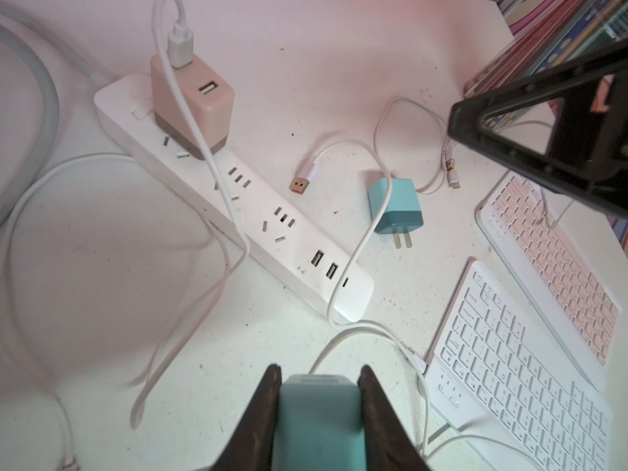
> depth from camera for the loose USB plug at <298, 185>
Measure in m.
0.225 meters
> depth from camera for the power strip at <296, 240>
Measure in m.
0.191 meters
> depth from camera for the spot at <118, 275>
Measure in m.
0.167 meters
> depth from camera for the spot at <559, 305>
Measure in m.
0.324 meters
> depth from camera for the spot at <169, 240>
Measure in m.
0.182 meters
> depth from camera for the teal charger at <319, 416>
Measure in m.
0.078 meters
